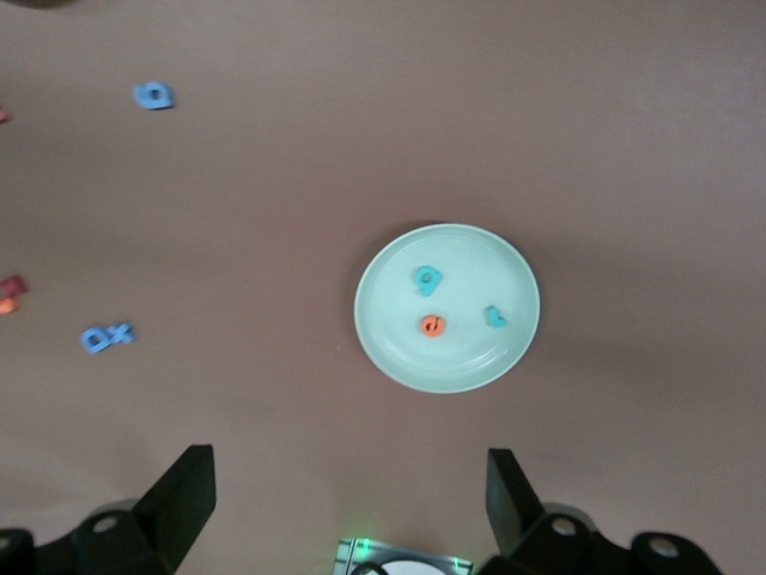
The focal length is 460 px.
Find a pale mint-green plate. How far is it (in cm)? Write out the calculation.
Location: (485, 274)
Edges: (354, 308), (539, 308)
Apparent span = 539 − 354 = 185 px
Real span ≈ 19.9 cm
Depth = focal length × real span / apparent span = 460 × 19.9 / 185 = 49.5 cm
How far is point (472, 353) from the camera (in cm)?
53.7
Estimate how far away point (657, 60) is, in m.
0.42
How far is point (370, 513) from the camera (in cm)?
64.1
